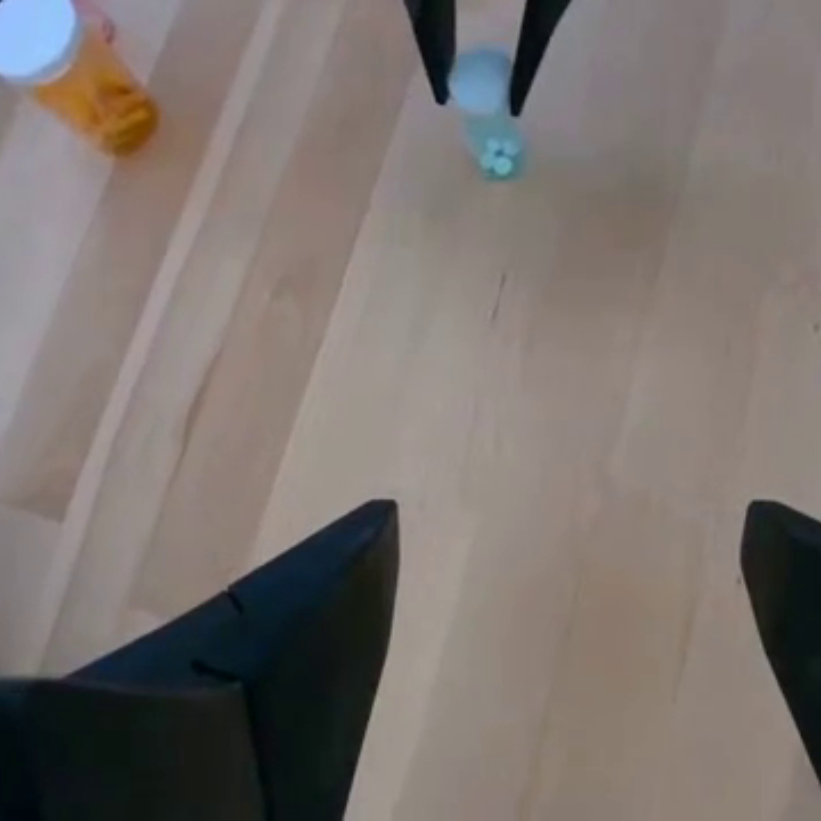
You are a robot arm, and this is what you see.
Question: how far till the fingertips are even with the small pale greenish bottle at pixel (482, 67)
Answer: About 221 mm.

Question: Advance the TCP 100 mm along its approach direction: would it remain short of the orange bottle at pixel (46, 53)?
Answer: Yes.

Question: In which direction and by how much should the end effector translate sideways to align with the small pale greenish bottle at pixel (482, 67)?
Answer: Left: 18 mm.

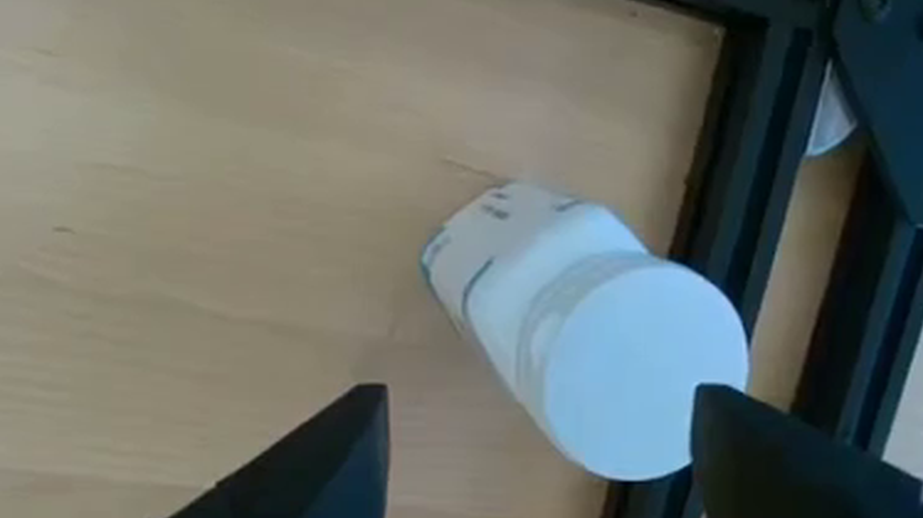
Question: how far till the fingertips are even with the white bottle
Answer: About 31 mm.

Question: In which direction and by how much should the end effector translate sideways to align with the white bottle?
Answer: Right: 13 mm.

